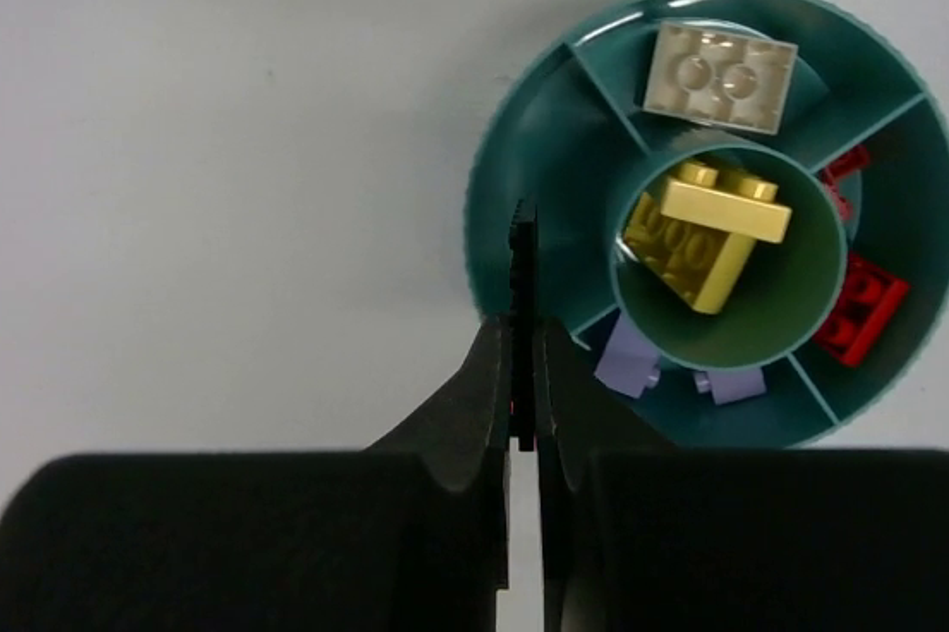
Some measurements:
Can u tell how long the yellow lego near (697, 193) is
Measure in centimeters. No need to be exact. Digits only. 4
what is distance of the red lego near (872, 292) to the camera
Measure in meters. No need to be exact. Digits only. 0.21
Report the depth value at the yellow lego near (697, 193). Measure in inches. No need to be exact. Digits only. 7
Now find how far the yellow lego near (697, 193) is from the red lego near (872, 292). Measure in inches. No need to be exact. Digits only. 3
